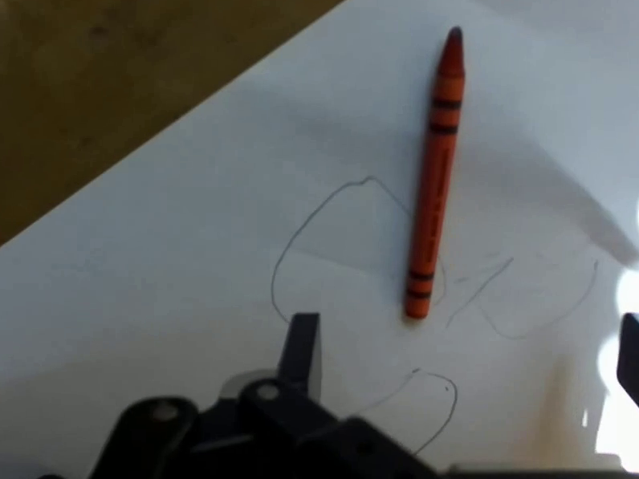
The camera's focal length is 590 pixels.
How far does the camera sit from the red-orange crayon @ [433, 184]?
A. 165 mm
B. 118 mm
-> A
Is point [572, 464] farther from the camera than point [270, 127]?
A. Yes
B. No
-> A
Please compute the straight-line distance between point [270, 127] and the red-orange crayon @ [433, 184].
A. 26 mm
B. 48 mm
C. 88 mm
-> B
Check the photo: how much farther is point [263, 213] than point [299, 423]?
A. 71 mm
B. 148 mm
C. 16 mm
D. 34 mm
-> A
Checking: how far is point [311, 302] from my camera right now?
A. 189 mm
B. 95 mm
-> A
